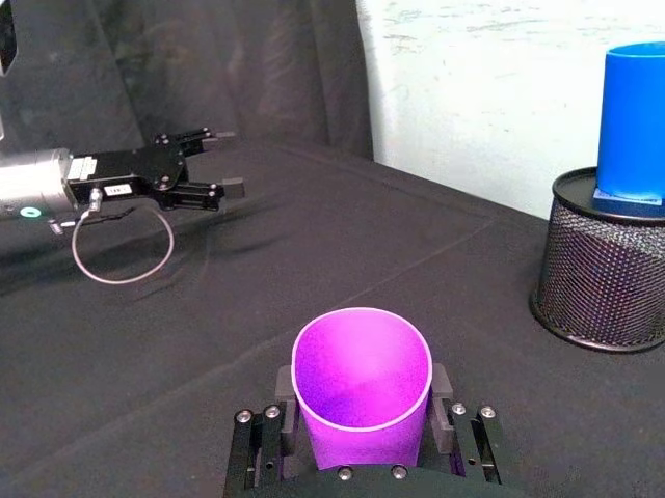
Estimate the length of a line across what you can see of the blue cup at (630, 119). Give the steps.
True size ≈ 9.2 cm
Opposite edges: (630, 45), (630, 198)
Size in the image = 198 - 45 = 153 px
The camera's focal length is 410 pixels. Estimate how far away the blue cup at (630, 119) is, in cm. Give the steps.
Distance from the camera = focal length * true size / size in the image = 410 * 9.2 / 153 = 24.7 cm
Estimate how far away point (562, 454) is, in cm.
21.3
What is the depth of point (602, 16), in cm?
54.3
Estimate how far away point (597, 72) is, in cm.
57.0
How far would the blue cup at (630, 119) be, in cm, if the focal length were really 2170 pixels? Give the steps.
Distance from the camera = focal length * true size / size in the image = 2170 * 9.2 / 153 = 130.5 cm
